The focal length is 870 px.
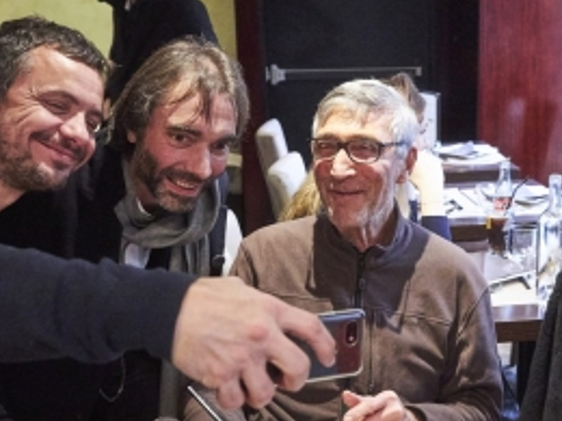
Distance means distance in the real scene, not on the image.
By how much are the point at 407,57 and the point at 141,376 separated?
14.0ft

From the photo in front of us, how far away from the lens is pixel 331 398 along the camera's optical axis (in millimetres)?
1691

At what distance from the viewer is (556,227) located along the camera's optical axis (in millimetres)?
2372

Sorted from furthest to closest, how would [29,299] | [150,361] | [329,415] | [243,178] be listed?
[243,178], [150,361], [329,415], [29,299]

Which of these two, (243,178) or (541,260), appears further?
(243,178)

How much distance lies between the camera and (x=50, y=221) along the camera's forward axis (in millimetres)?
1798

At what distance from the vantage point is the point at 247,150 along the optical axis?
592 cm

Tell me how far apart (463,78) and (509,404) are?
10.4ft

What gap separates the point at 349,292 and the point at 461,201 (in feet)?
5.59

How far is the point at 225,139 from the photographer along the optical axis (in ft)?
6.09

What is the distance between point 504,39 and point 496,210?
78.4 inches

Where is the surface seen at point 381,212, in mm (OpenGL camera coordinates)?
(204, -4, -1751)

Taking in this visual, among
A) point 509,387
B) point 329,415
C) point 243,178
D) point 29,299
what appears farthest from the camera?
point 243,178

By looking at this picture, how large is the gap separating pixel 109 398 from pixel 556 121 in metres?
3.63

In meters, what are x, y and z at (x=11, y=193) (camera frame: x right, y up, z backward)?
(-0.46, 0.03, -1.54)

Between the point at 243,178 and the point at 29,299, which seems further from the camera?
the point at 243,178

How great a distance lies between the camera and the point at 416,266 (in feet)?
5.66

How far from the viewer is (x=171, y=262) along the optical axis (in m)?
1.89

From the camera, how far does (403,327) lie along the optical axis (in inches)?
67.3

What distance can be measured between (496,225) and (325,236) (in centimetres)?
127

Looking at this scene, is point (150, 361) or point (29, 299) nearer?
point (29, 299)

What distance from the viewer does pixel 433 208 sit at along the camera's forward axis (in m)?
2.77

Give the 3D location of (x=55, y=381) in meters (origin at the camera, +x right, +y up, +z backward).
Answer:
(-0.47, -0.36, -1.87)
